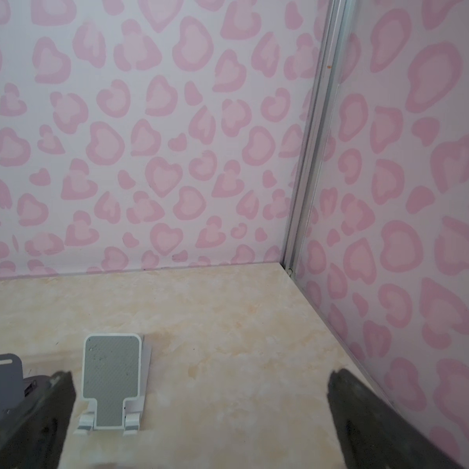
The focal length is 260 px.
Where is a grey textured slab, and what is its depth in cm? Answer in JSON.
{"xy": [111, 352], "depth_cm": 29.8}
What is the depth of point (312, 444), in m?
0.296
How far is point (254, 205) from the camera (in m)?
0.586
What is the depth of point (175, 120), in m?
0.491
